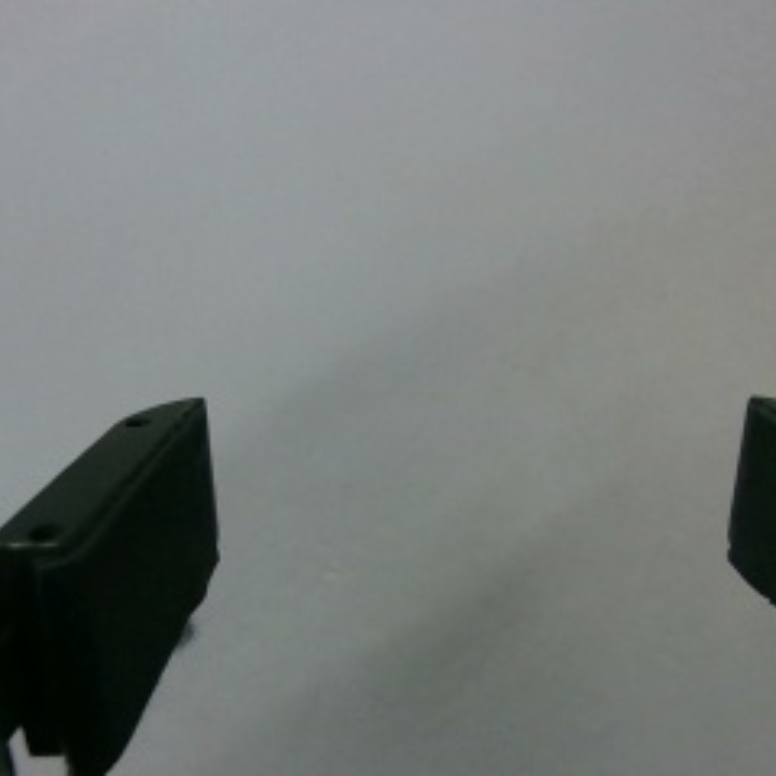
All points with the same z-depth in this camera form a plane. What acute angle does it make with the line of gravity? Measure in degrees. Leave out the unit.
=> 58
